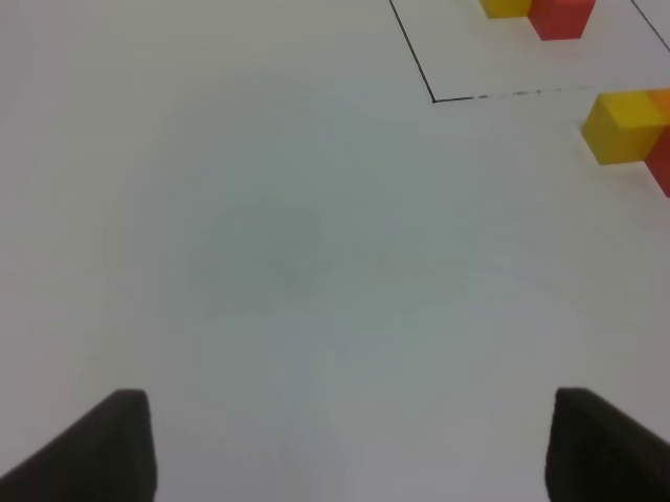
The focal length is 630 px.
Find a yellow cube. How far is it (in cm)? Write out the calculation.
Location: (625, 126)
Edges: (625, 91), (625, 162)
Span in pixels = 162 − 91 = 71 px
Actual span ≈ 5.5 cm
Distance = focal length × actual span / span in pixels = 630 × 5.5 / 71 = 48.8 cm
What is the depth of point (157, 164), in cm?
48.9
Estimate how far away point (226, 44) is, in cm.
58.3
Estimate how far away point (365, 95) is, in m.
0.547
